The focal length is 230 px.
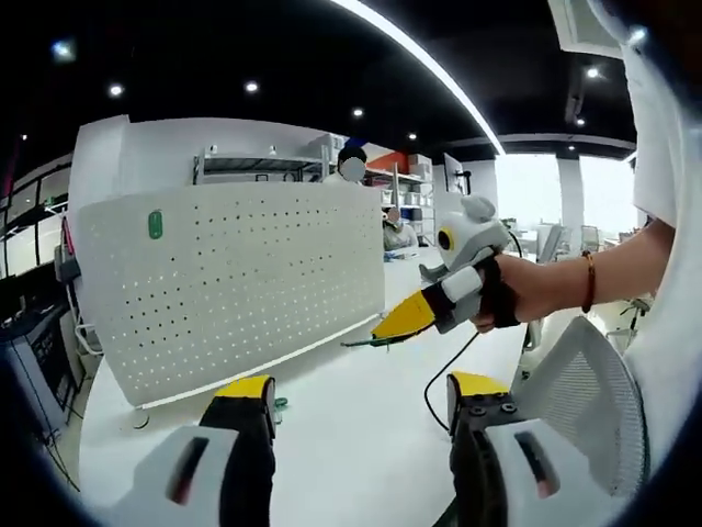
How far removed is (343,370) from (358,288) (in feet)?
0.78

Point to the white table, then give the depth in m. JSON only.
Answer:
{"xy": [362, 439], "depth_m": 0.257}

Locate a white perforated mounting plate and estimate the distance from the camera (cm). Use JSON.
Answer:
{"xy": [230, 275], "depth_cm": 37.3}

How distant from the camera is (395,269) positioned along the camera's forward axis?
1.26 meters

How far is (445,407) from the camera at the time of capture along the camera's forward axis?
0.30 m

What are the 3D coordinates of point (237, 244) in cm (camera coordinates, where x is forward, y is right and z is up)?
(37.7, -21.5, 4.3)

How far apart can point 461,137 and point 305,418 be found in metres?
5.84

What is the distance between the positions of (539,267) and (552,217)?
5.74m

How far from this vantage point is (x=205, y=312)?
1.122 feet

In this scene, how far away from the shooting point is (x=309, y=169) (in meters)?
3.01

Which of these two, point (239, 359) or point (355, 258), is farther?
point (355, 258)

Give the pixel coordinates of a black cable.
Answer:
[426, 391]

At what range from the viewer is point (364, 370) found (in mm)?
425

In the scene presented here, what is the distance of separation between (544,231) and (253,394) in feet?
19.50

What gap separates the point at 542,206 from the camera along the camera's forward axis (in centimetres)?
394.1

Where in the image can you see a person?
[351, 167]

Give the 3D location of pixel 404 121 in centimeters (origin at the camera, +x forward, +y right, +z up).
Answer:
(369.3, 89.5, 278.3)

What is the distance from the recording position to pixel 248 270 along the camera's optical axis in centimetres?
39.7

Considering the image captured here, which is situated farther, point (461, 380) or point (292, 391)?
point (292, 391)

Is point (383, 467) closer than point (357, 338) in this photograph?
Yes

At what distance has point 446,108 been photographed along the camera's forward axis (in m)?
3.10

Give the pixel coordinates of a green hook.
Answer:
(368, 343)
